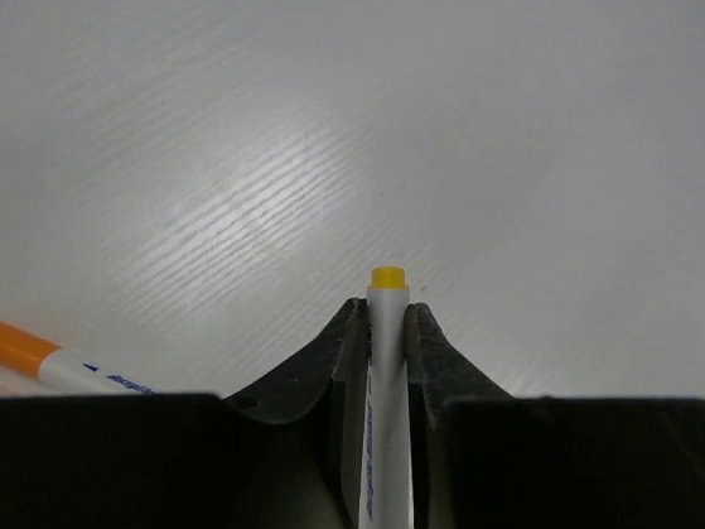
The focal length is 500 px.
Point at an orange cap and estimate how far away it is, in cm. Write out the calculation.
Location: (23, 351)
Edges: (15, 370), (30, 334)
Span in the image = √((30 − 15)² + (370 − 334)²) = 39 px
True span ≈ 1.2 cm
Depth = focal length × true span ÷ span in the image = 500 × 1.2 ÷ 39 = 15.4 cm
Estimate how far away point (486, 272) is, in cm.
22.5
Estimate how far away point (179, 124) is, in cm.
20.4
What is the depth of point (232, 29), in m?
0.22
